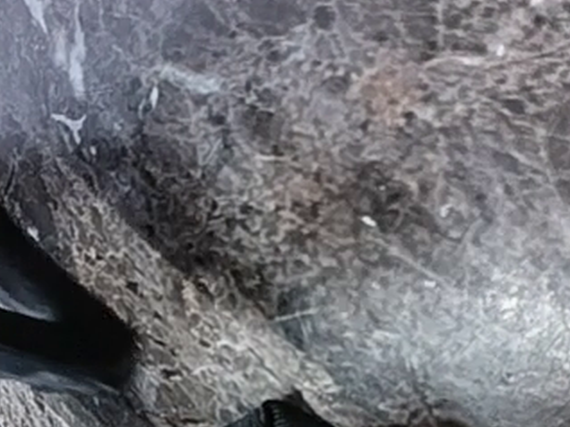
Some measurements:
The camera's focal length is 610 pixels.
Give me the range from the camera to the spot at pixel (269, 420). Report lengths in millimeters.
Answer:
100 mm.
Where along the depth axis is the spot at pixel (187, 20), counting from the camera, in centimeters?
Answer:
10.0 cm.
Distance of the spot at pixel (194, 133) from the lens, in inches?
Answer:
4.1 in.
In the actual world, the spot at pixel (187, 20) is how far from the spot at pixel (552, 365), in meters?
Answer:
0.077 m.
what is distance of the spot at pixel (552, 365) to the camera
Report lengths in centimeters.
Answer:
6.5 cm.
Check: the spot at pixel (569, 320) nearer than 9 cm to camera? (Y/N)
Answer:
Y.
